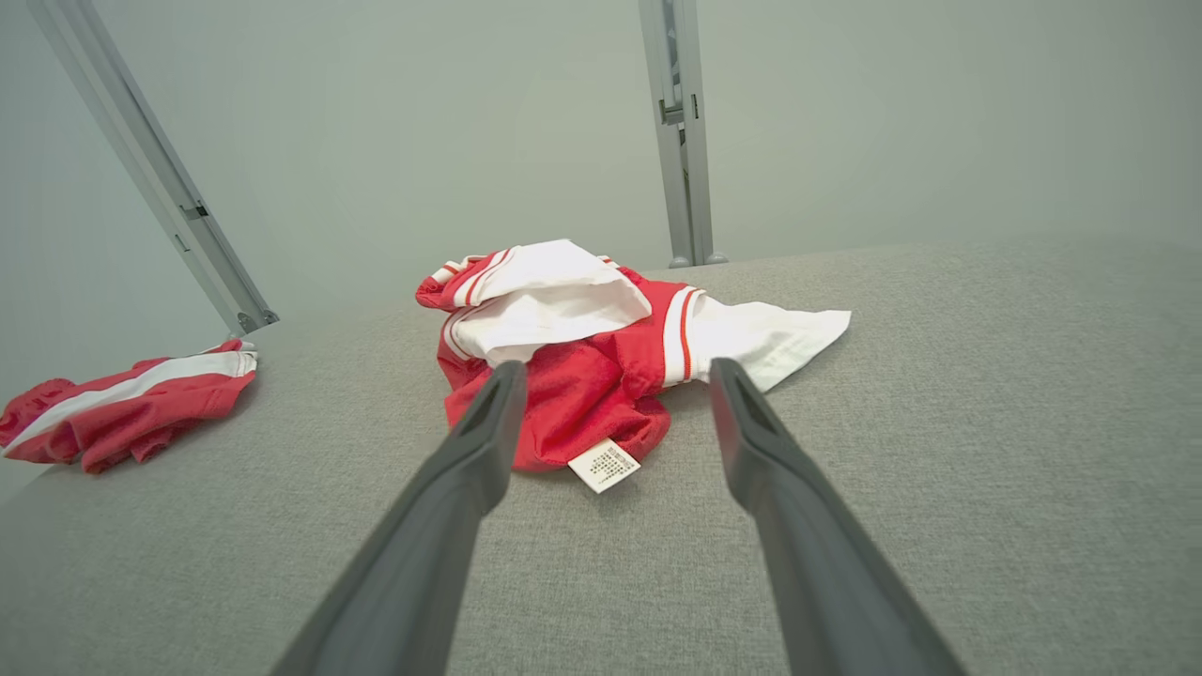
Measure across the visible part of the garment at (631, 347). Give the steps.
Real size ≈ 27.8 cm
Opposite edges: (441, 367), (846, 325)
Size in the image = √((846 - 441)² + (367 - 325)²) = 407 px
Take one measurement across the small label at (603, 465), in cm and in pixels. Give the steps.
Real size ≈ 2.6 cm
Opposite edges: (581, 479), (625, 452)
Size in the image = √((625 - 581)² + (479 - 452)²) = 52 px
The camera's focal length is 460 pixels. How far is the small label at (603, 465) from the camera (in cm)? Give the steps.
Distance = focal length · real size / size in the image = 460 · 2.6 / 52 = 23.0 cm
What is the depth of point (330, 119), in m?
0.823
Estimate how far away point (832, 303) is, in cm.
35.8
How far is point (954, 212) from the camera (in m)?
0.701
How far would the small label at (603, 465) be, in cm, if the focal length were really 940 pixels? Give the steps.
Distance = focal length · real size / size in the image = 940 · 2.6 / 52 = 47.0 cm
